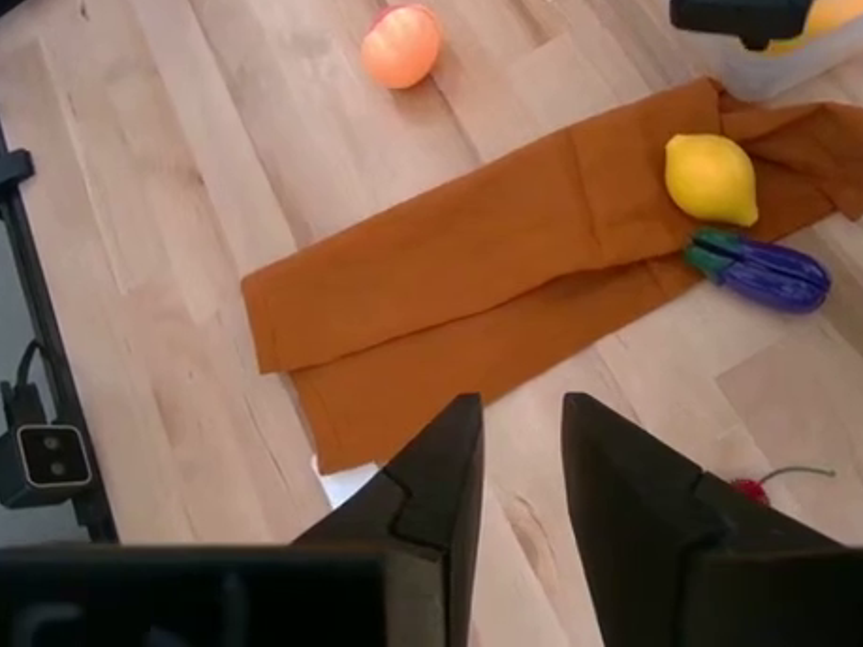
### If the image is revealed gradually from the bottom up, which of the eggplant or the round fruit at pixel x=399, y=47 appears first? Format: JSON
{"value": "the eggplant"}

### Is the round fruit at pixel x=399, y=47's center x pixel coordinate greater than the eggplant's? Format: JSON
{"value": "no"}

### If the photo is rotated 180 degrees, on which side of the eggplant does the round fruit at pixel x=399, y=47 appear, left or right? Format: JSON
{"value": "right"}

